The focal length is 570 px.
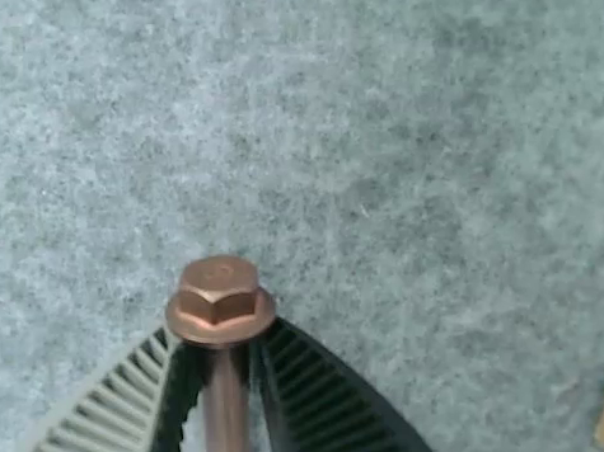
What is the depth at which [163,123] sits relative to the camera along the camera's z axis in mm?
124

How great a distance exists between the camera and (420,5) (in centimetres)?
13.0

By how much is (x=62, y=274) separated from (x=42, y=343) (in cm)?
1.6

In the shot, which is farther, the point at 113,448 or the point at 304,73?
the point at 304,73

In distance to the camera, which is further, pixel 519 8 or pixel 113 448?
pixel 519 8

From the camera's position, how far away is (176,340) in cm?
10.5

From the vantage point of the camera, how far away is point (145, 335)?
10.7 centimetres

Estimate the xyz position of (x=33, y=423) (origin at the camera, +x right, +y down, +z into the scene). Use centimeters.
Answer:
(-6.0, 4.4, 12.3)

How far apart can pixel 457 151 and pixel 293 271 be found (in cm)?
4.6

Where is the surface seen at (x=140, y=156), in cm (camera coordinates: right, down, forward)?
(-3.5, -1.5, 12.3)

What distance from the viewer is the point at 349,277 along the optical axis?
5.17 inches

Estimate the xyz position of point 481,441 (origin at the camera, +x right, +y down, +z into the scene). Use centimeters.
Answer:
(4.3, 5.2, 13.8)

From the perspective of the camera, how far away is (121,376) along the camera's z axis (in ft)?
0.32

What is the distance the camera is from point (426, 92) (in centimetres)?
13.1

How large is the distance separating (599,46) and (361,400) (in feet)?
0.33

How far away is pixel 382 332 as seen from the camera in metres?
0.13

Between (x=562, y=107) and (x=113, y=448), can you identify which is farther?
(x=562, y=107)

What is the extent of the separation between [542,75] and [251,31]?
0.216ft

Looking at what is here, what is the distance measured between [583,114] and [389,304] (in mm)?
61

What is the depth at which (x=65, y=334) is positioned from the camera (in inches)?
4.85
